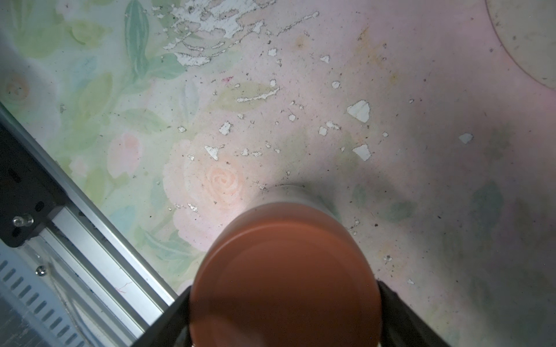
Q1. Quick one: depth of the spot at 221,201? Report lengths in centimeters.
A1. The depth is 19.2cm.

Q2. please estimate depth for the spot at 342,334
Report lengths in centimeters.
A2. Maybe 7.6cm.

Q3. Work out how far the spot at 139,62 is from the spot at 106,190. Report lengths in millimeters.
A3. About 121mm, straight-line.

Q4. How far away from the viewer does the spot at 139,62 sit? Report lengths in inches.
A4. I'd estimate 7.3in.

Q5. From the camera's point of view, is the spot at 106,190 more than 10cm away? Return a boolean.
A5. true

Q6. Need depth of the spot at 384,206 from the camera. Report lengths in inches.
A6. 7.4in, roughly.

